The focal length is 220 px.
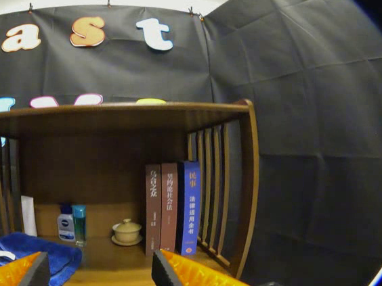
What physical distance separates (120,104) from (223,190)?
0.304m

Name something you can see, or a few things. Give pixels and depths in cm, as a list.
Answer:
- countertop (110, 272): 37.7 cm

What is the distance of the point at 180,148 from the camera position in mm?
707

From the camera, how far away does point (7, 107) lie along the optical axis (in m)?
0.789

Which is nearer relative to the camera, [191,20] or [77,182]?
[77,182]

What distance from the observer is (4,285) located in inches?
2.20

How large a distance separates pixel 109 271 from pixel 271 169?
80.7 cm

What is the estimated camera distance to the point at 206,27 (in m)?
1.443

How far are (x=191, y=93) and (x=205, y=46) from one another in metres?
0.469

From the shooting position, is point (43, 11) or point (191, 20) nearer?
point (43, 11)

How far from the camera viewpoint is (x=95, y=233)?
0.579m

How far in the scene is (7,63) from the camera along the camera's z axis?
0.820 meters

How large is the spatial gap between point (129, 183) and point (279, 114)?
75.0cm

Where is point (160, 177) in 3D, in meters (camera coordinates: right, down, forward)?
(-0.069, 0.092, 0.513)

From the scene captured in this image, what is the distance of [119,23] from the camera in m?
1.164

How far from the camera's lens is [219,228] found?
0.468 metres

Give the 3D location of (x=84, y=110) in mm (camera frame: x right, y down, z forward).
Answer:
(-156, -60, 304)

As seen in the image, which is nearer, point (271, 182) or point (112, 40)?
point (271, 182)
